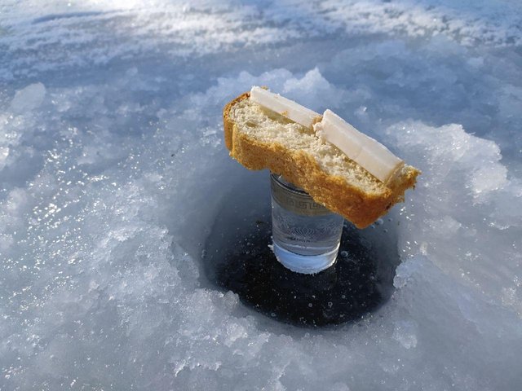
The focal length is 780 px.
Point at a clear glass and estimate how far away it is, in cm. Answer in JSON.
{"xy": [303, 229], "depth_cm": 52.4}
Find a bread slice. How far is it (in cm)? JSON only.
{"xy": [309, 162], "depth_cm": 47.3}
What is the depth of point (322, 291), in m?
0.531
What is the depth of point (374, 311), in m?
0.514
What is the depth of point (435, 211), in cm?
57.7
